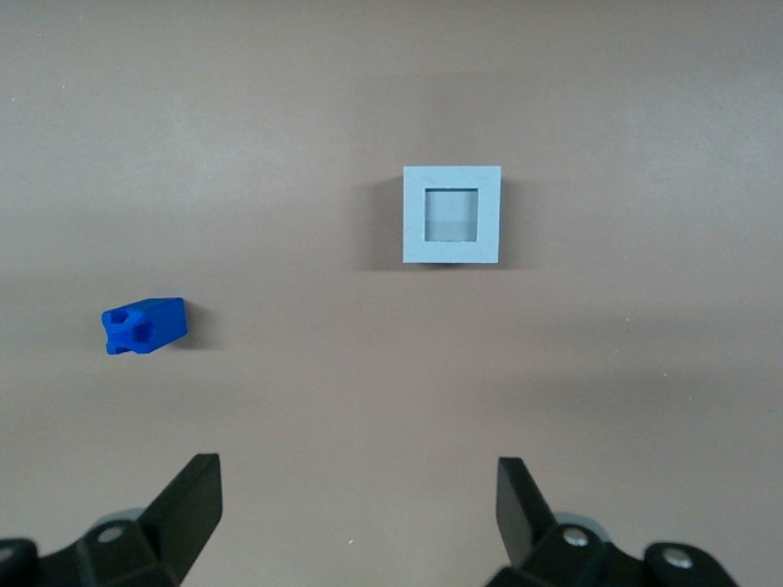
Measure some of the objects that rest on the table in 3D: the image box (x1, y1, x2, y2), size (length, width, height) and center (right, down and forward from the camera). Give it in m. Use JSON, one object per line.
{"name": "blue plastic block", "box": [102, 297, 187, 355], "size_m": [0.051, 0.050, 0.091], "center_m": [-0.263, 0.032, 0.515]}

